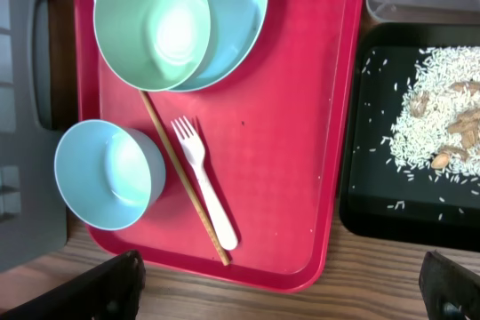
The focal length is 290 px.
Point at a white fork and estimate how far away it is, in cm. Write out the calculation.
Location: (188, 137)
Edges: (180, 118), (234, 248)
Span in pixels = √((234 − 180)² + (248 − 118)²) = 141 px
Real span ≈ 15.8 cm
Depth = focal length × real span / span in pixels = 290 × 15.8 / 141 = 32.5 cm
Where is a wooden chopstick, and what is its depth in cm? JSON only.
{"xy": [204, 218], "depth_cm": 33.0}
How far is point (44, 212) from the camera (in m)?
0.35
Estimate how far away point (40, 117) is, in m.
0.33
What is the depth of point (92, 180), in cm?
33.9
